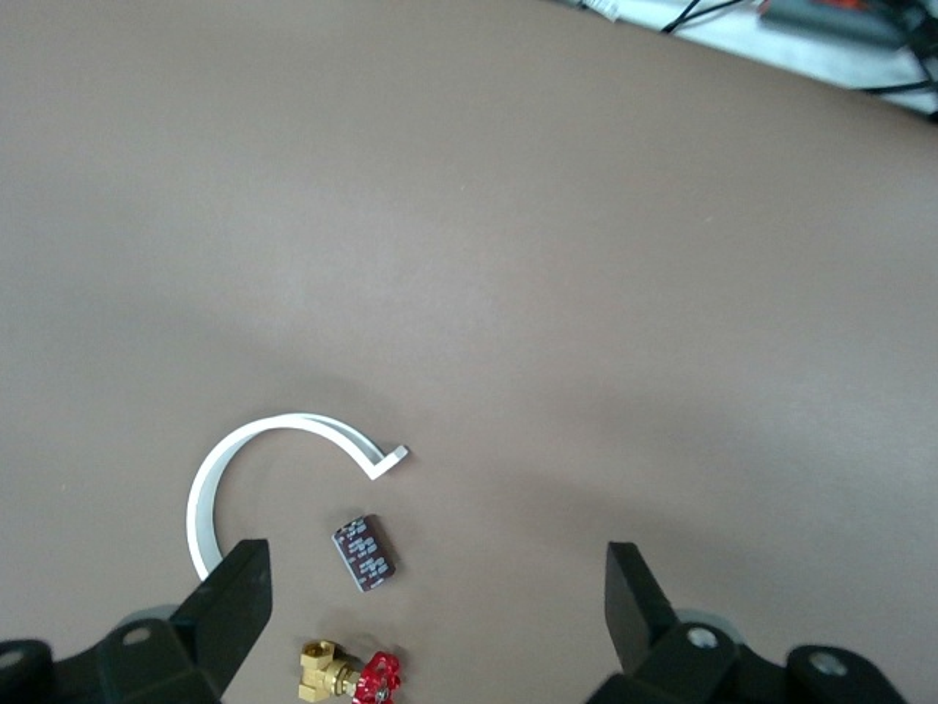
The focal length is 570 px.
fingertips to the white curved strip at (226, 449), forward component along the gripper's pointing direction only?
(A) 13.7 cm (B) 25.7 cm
B
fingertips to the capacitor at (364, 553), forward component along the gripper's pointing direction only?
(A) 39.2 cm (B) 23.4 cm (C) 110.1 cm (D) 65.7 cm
B
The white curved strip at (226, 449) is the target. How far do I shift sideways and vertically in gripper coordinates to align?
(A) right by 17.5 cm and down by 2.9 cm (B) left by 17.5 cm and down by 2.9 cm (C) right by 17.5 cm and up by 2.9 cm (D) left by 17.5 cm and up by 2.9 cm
B
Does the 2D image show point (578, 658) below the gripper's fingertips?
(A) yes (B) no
A
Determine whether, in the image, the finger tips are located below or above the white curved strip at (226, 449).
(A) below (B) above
A
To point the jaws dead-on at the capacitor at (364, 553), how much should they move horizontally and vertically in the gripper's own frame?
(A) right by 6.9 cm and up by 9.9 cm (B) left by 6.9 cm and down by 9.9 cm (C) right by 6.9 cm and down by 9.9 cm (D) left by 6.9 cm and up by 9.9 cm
B
